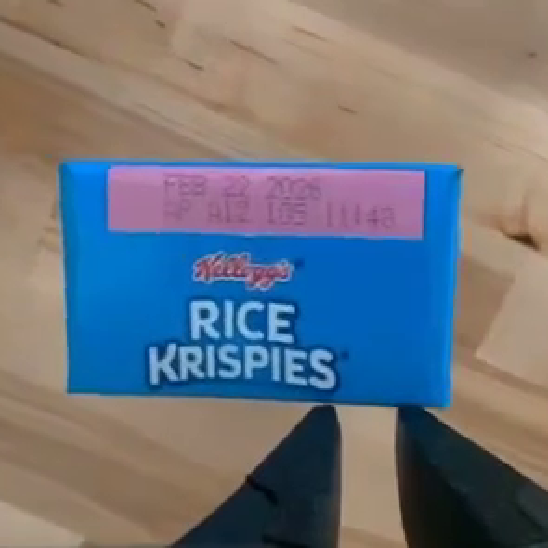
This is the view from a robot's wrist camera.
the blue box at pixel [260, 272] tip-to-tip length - 2.6 inches.
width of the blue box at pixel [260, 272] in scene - 1.5 inches.
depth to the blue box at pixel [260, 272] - 3.9 inches.
